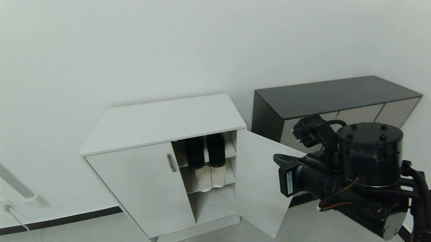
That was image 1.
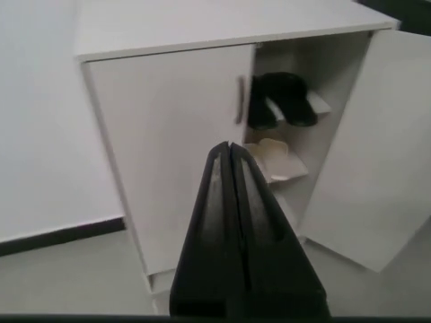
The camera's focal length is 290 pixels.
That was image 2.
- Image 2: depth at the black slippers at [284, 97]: 74 cm.
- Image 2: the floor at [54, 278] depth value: 99 cm.
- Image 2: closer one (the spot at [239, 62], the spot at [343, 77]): The spot at [239, 62].
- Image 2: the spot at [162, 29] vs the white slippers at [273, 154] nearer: The spot at [162, 29].
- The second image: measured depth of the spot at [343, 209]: 82 cm.
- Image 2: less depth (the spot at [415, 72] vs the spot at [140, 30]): The spot at [140, 30].
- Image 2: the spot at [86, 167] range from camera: 90 cm.
